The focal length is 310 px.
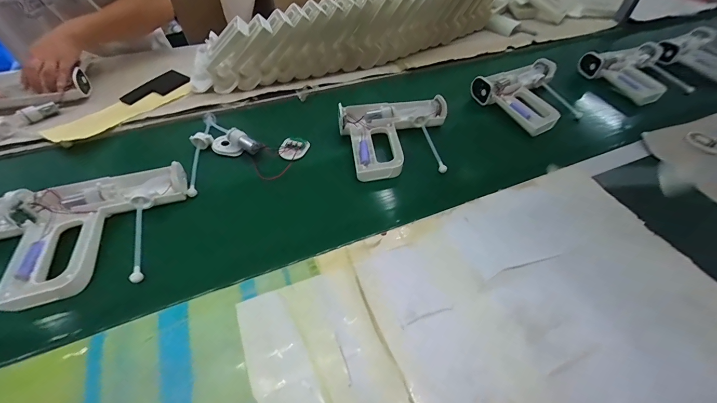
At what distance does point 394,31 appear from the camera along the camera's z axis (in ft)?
2.564

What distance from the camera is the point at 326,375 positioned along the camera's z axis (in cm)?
33.2

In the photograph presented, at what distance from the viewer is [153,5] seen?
0.788 meters

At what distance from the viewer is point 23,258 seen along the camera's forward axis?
40.0 centimetres

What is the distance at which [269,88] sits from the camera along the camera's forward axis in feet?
2.291

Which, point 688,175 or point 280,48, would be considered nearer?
point 688,175

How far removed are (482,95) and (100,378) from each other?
764mm

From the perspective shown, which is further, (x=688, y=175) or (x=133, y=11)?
(x=133, y=11)

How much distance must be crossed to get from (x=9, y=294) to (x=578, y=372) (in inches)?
25.58

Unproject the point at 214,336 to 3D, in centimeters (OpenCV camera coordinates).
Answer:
(-16.1, 15.1, 35.1)

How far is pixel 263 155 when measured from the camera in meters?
0.569

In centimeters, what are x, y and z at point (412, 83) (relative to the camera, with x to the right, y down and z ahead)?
(13.7, -29.6, 78.9)

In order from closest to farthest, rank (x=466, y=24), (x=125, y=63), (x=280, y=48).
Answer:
(x=280, y=48), (x=125, y=63), (x=466, y=24)

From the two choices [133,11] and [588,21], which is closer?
[133,11]

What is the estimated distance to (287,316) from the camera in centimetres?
36.3

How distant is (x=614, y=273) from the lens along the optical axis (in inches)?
16.10

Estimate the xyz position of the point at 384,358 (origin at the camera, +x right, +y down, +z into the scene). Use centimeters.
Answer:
(2.8, 17.2, 34.4)

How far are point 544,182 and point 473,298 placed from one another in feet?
0.847

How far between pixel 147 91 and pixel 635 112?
3.693ft

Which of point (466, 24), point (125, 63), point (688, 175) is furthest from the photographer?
point (466, 24)

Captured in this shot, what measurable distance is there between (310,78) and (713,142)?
0.833 m

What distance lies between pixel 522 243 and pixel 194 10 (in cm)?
163.6

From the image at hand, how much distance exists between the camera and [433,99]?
0.644 metres
